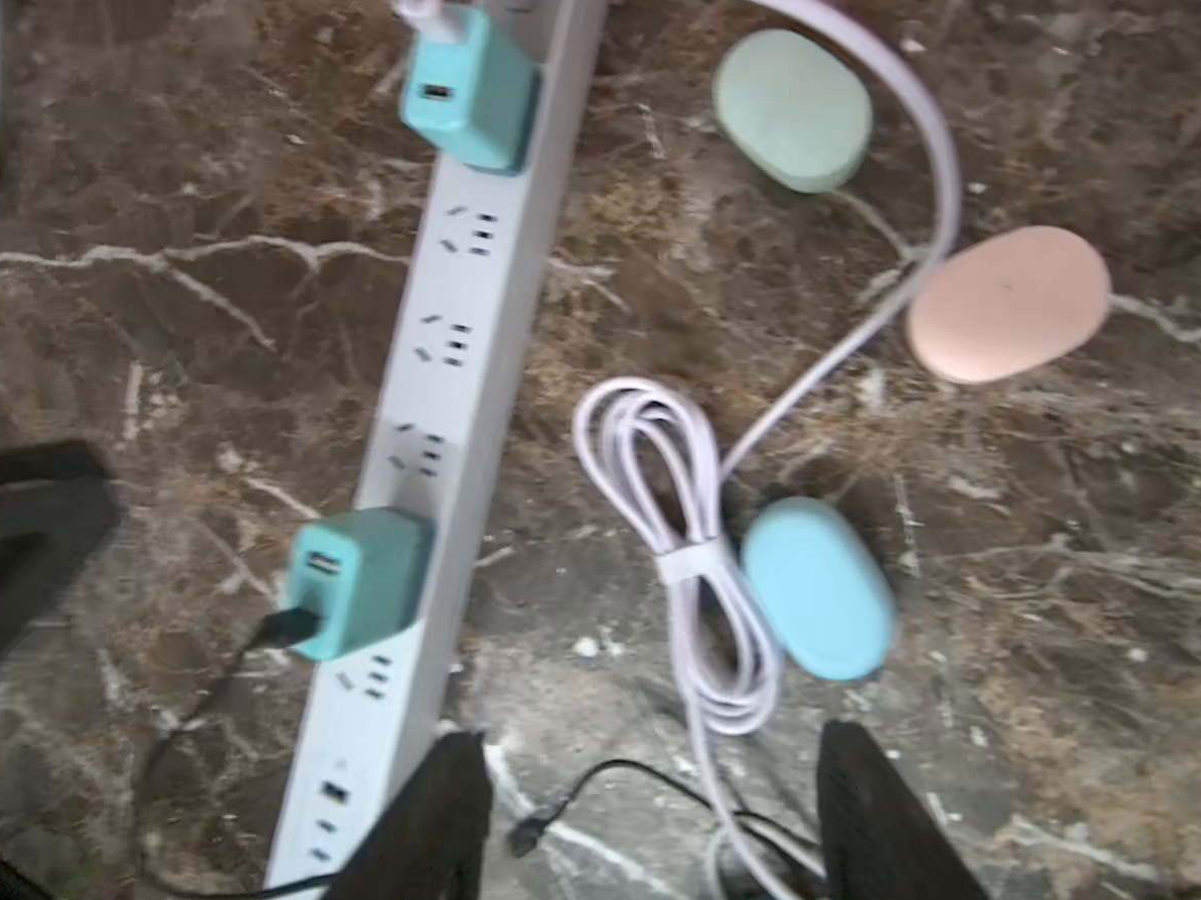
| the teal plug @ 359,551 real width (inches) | 2 |
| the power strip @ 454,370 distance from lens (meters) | 0.27 |
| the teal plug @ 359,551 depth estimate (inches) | 9 |
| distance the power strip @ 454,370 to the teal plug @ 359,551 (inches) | 3 |
